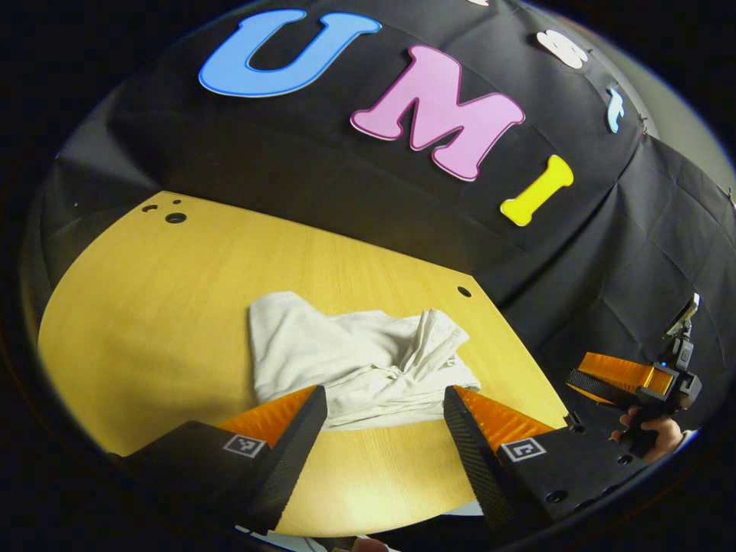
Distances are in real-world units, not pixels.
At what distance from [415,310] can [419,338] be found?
0.229 meters

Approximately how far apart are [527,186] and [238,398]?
30.60 inches

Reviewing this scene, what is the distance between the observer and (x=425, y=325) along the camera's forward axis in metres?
0.325

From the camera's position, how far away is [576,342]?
721mm

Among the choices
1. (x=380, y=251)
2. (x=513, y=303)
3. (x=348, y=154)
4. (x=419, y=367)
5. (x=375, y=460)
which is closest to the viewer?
(x=375, y=460)

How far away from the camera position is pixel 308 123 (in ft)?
1.220

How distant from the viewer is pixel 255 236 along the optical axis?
514mm

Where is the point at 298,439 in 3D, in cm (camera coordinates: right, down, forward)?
(-3.3, 8.1, 8.3)

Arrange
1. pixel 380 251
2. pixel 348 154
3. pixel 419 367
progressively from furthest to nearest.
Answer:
pixel 380 251 → pixel 348 154 → pixel 419 367

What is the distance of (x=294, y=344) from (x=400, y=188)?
0.434m

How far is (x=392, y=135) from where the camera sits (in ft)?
1.309

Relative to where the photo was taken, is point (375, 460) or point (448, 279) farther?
point (448, 279)

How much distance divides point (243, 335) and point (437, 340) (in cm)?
27.1

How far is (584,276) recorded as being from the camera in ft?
2.422

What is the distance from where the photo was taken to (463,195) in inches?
21.37

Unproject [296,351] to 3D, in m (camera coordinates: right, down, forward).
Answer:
(-0.096, 0.112, 0.300)

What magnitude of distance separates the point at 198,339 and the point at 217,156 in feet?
1.461

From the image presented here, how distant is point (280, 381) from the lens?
255 millimetres

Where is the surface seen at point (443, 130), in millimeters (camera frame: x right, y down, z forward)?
(142, -332, 394)

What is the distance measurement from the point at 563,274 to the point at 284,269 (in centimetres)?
102.4

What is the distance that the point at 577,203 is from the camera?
1.807ft

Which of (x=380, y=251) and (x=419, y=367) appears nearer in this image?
(x=419, y=367)

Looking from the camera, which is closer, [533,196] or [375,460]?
[375,460]
